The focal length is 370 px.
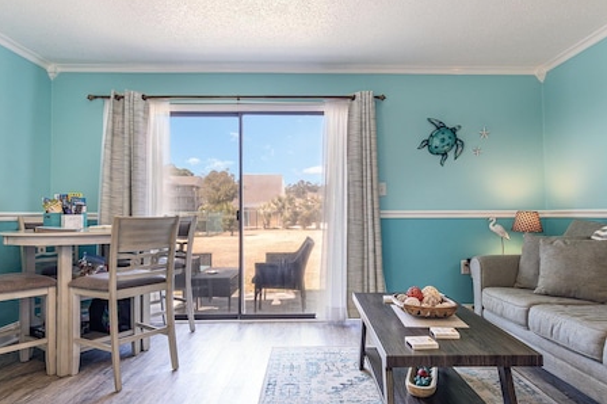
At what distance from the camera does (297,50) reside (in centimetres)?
327

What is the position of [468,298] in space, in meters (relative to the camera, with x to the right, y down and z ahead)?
(1.60, 0.94, 3.50)

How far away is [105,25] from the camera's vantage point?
9.42 feet

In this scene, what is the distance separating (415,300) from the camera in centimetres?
182

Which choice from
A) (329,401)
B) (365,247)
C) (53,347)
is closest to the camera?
(329,401)

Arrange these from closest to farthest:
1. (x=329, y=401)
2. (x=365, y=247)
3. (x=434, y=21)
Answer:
(x=329, y=401)
(x=434, y=21)
(x=365, y=247)

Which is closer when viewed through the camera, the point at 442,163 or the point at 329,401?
the point at 329,401

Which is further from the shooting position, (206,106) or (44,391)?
(206,106)

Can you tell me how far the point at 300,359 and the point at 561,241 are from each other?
1931 mm

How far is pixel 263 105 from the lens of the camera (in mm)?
3615

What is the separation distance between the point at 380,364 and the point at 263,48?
2623 mm

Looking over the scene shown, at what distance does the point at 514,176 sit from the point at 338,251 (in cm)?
187

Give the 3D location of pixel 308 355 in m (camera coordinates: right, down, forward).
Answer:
(0.04, 1.07, 2.54)

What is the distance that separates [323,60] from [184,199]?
1.85 metres

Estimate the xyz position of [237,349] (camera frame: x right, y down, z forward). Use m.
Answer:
(-0.48, 1.09, 2.73)

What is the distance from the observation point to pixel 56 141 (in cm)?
359

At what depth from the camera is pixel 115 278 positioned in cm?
217

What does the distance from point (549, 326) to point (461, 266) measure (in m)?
1.51

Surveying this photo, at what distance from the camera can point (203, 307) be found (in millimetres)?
3630

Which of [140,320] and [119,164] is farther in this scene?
[119,164]

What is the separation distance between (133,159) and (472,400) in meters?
3.20

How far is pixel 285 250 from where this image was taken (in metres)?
3.64

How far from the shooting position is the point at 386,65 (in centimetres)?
355
